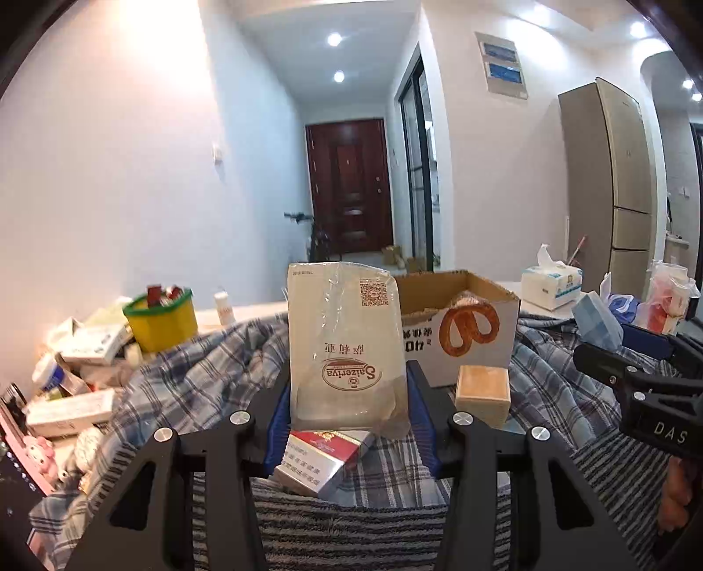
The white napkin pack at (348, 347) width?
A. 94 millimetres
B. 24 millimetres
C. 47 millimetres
C
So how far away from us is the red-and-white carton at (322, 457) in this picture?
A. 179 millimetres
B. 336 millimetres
A
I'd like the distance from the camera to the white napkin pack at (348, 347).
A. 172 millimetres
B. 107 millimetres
B
